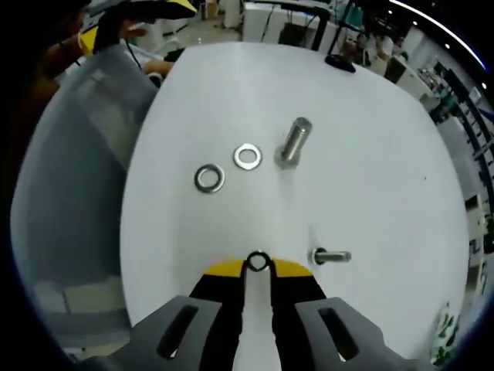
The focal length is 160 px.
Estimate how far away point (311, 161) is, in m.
0.203
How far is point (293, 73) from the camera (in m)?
0.287
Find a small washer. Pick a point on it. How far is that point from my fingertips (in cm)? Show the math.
Where the fingertips would meet: pixel (258, 263), depth ~ 12.5 cm
Small washer: pixel (245, 147), depth ~ 20.1 cm
Forward = object depth - fingertip depth = 20.1 - 12.5 = 7.6 cm
Right of the fingertips ~ -1.4 cm
Down from the fingertips ~ -11.4 cm
Straight-line distance = sqrt(forward**2 + right**2 + down**2) = sqrt(7.6**2 + (-1.4)**2 + (-11.4)**2) = 13.8 cm
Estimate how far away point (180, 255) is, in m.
0.149
